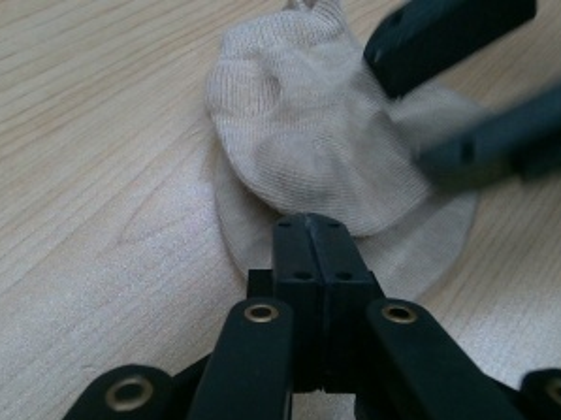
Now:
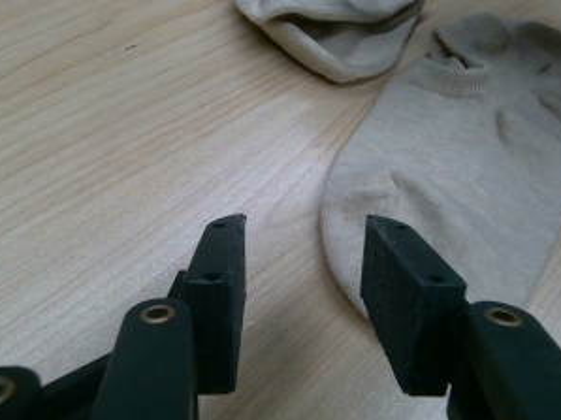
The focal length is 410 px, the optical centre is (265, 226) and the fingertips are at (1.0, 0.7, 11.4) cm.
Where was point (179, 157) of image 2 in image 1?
[16, 162]
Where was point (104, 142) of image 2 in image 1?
out of view
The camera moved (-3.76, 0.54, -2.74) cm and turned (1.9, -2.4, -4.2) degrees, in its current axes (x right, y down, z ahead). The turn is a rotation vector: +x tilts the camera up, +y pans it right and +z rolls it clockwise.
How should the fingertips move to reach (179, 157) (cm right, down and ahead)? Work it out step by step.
Match in image 1: (16, 162)
Lens distortion: small
Without the rotation = (16, 162) rotated by (-1.9, 2.4, 4.2) degrees = (45, 160)
Parallax in x = 45 - 179 = -134 px
Pixels from centre = 45 - 265 = -220 px
Depth = (focal length × move right - pixels from centre × move ahead) / parallax = (410 × (-3.76) - (-220) × (-2.74)) / (-134) = (-1541.6 - 602.8) / (-134) = -2144.4 / (-134) = 16.0 cm
Right of the camera = (x - centre x) × depth / focal length = (179 - 265) × 16.0 / 410 = -3.4 cm
Down from the camera = (y - centre y) × depth / focal length = (157 - 226) × 16.0 / 410 = -2.7 cm
Offset = (right, down, depth) - fingertips = (-3.4, -2.7, 16.0) - (1.0, 0.7, 11.4) = (-4.4, -3.4, 4.6) cm
Would the fingertips close on that exact spot? no
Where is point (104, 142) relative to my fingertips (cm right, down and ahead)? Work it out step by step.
Match in image 1: out of view, so can't triangulate
Depth ≈ 15.8 cm
Right of the camera = (x - centre x) × depth / focal length = (104 - 265) × 15.8 / 410 = -6.2 cm
Down from the camera = (y - centre y) × depth / focal length = (142 - 226) × 15.8 / 410 = -3.2 cm
Offset = (right, down, depth) - fingertips = (-6.2, -3.2, 15.8) - (1.0, 0.7, 11.4) = (-7.2, -3.9, 4.4) cm
Would the fingertips close on that exact spot? no
